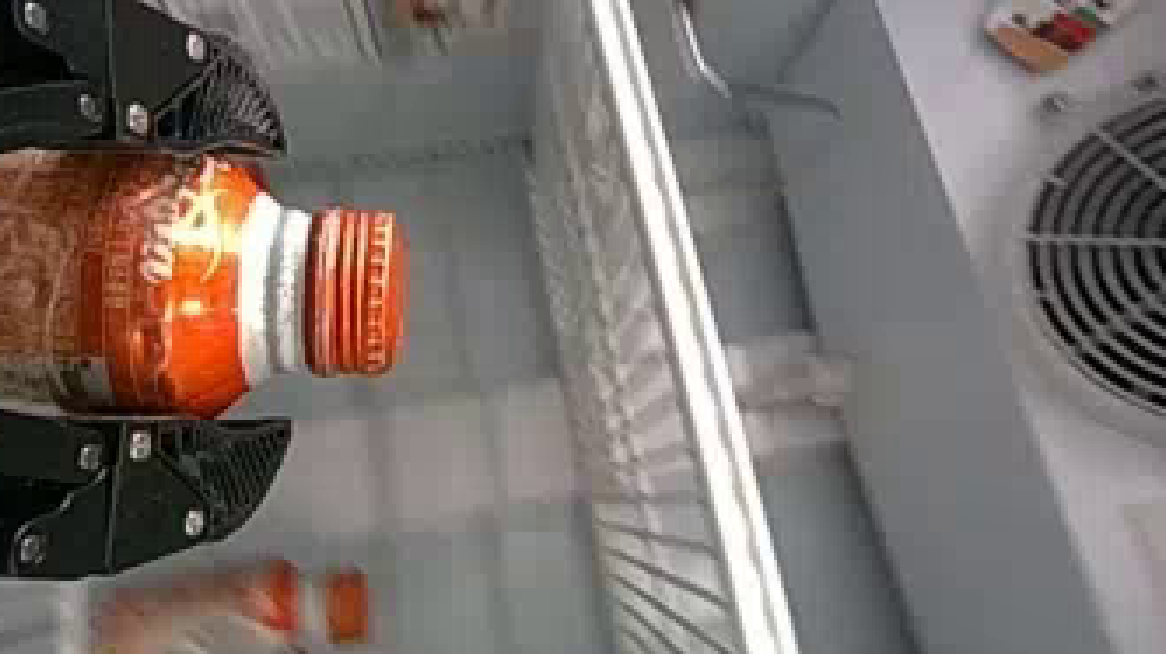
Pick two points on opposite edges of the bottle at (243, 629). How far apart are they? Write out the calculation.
Real size ~ 12.6 cm
Opposite edges: (93, 637), (366, 623)
Apparent size = sqrt((366 - 93)**2 + (637 - 623)**2) = 273 px
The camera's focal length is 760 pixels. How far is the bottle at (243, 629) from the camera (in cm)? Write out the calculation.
Distance = focal length * real size / apparent size = 760 * 12.6 / 273 = 35.1 cm
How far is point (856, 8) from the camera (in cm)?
46.5
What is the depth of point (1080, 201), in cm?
36.4
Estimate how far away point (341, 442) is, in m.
0.55
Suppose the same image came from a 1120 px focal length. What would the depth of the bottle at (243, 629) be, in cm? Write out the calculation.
Distance = focal length * real size / apparent size = 1120 * 12.6 / 273 = 51.7 cm
